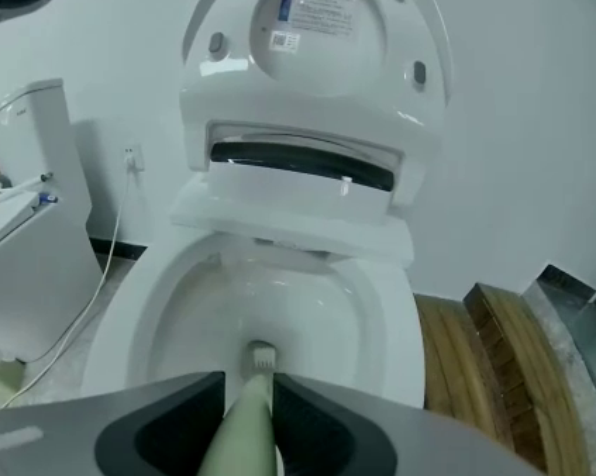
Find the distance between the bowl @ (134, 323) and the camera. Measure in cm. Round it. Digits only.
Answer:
17
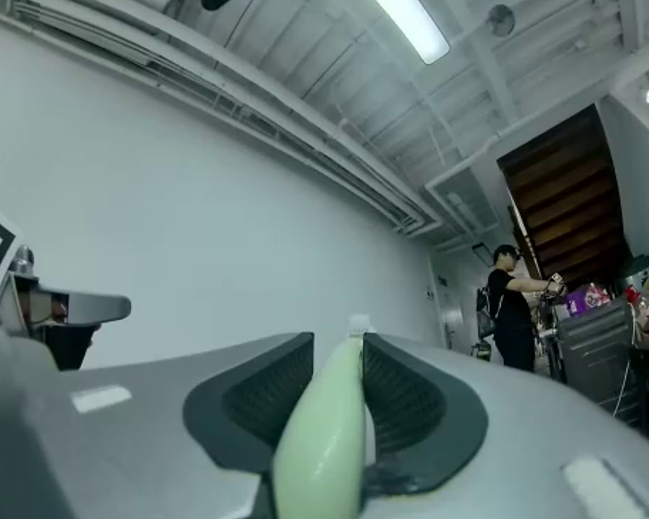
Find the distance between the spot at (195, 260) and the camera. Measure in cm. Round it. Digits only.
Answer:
100
